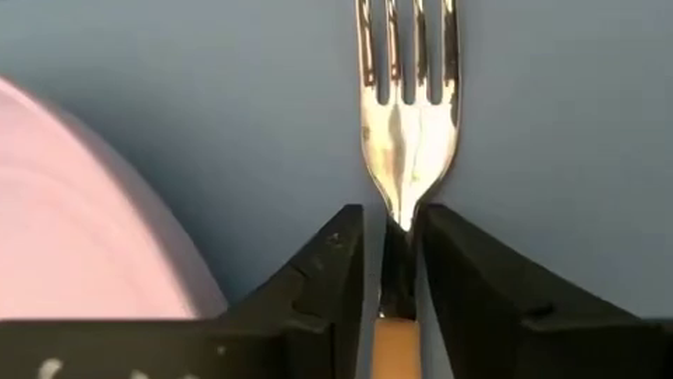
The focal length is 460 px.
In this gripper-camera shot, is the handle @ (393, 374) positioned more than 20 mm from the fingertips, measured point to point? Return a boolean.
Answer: True
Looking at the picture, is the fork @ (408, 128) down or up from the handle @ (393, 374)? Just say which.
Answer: up
